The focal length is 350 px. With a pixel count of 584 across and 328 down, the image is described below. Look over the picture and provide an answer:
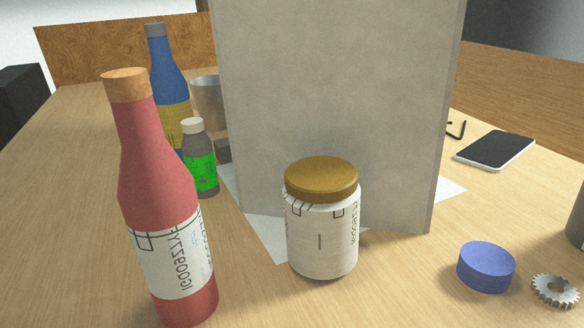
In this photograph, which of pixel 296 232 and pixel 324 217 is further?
pixel 296 232

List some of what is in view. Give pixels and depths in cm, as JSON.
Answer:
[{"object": "cup", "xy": [209, 101], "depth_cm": 70.3}, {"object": "bottle", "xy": [167, 86], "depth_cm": 53.8}, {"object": "gear", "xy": [553, 297], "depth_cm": 32.6}]

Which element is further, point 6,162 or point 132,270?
point 6,162

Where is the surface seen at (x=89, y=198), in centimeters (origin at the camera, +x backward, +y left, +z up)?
(-53.9, 30.9, -5.2)

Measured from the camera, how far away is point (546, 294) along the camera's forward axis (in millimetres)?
330

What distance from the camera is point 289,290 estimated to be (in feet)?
1.183

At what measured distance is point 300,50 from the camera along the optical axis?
357 millimetres

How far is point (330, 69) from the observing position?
358mm

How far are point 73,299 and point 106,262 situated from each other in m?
0.053

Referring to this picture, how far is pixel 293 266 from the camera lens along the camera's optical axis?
14.79 inches

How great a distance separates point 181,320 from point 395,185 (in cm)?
26.1

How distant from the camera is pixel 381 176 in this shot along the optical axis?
401mm

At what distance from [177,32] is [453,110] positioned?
0.921 metres

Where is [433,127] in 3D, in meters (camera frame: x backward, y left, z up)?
(-0.359, -0.144, 0.037)

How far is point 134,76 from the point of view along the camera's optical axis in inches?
9.26

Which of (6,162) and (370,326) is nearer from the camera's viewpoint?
(370,326)

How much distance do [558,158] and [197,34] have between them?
109.7 cm

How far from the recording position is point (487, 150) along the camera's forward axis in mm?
585
